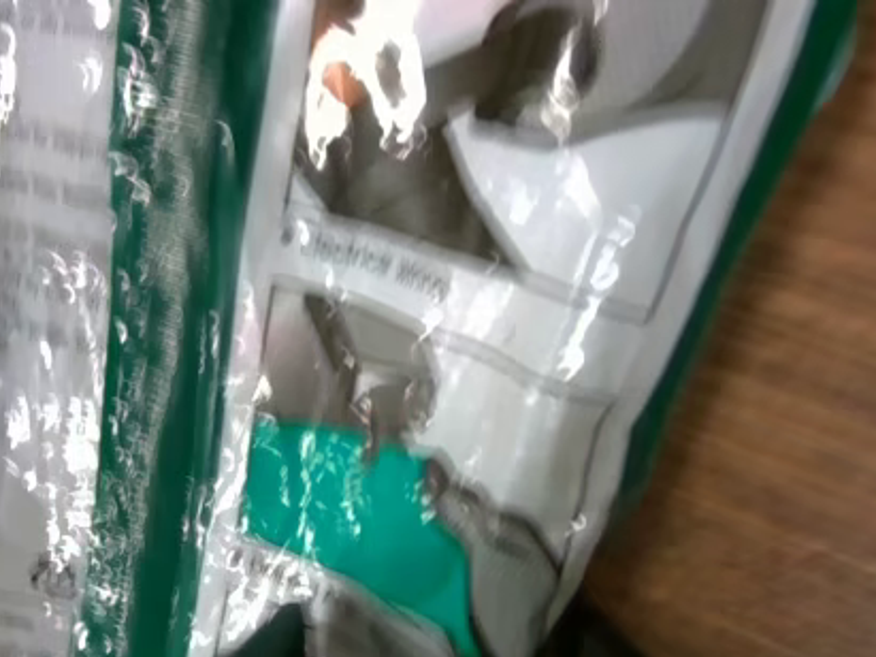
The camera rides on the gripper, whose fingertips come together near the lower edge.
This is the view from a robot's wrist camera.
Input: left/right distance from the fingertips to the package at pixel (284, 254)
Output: Left by 1.8 cm.
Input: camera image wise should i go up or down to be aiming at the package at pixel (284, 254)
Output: Up.
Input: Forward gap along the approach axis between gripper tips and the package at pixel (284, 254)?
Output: Around 0.7 cm.
